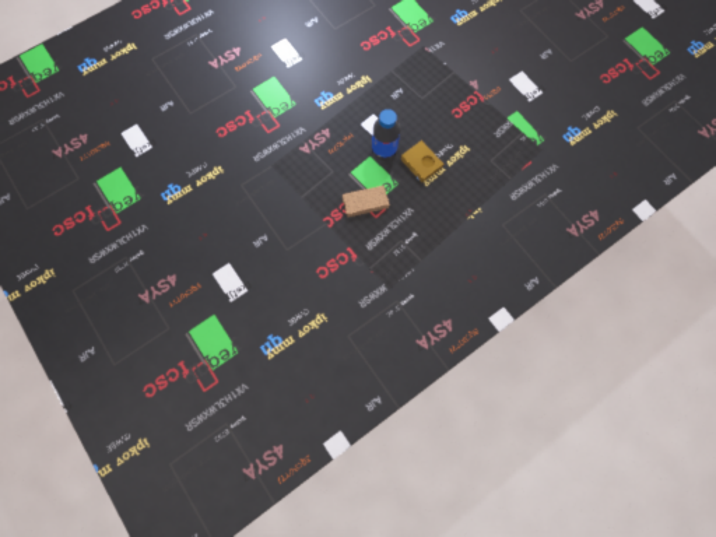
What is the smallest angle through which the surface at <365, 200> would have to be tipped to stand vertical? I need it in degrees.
89°
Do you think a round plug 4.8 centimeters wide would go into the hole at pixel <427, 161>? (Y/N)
N
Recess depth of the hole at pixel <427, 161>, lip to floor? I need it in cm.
0.9 centimeters
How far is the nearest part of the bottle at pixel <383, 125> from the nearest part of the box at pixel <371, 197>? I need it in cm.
6.2 centimeters
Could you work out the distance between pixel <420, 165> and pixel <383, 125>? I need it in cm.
12.0 centimeters
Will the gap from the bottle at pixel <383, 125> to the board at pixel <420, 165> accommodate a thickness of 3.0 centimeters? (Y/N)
N
